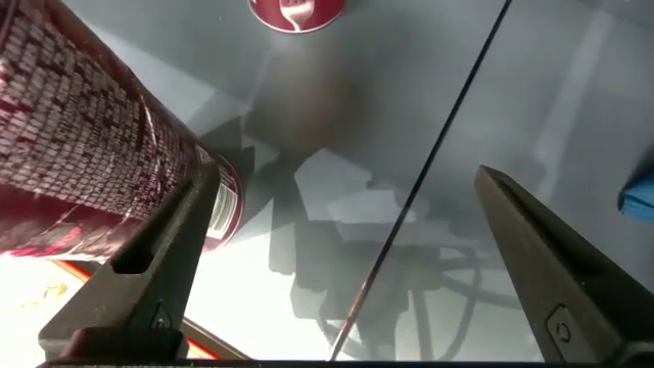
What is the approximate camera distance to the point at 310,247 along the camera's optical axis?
194 mm

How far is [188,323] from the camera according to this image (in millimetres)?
184

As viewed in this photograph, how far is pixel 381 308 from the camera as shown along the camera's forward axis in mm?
184

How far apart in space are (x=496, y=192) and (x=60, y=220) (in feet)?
0.407

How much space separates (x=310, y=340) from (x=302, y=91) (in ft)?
0.498

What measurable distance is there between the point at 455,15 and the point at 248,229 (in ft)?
0.668

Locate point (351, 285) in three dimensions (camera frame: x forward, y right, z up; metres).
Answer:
(0.188, 0.016, -0.059)

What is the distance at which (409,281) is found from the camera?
188 millimetres

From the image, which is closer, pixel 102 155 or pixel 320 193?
pixel 102 155

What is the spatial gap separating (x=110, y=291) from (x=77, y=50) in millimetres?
52

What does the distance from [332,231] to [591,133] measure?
0.577 ft

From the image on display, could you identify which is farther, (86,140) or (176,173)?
(176,173)

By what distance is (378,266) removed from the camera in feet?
0.626

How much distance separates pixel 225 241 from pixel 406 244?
104mm

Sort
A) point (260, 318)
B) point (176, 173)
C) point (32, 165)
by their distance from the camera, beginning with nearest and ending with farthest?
point (32, 165)
point (176, 173)
point (260, 318)

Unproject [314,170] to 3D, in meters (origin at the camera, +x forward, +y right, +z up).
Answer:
(0.207, -0.005, 0.007)

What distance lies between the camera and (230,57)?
22.3 centimetres

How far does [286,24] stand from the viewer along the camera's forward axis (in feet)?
0.717

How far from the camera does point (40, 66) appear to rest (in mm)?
63

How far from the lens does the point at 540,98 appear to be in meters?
0.216

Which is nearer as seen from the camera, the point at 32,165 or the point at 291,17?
the point at 32,165

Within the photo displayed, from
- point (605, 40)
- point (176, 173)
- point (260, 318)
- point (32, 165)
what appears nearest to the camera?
point (32, 165)

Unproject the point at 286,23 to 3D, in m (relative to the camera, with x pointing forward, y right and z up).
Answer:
(0.217, -0.023, 0.104)
